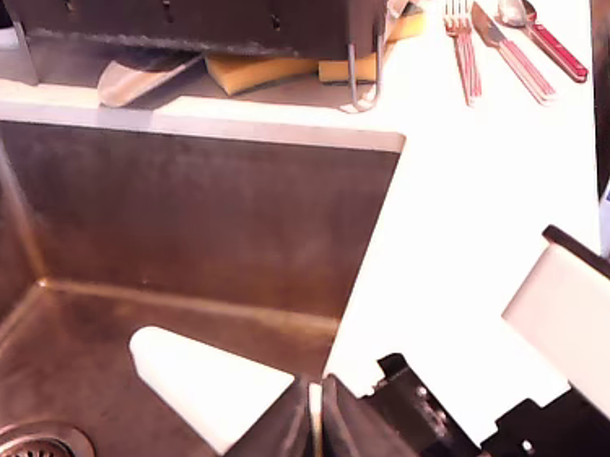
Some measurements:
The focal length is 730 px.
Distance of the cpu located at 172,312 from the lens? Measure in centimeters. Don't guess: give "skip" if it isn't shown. skip
I'd like the distance from the camera to the spot at pixel 344,114. Measure in centimeters. 59.5 centimeters.
What is the distance between the camera and the brushed steel sink located at 166,230? Measure in centimeters. Don't guess: give "skip" if it isn't shown. 69.2 centimeters.
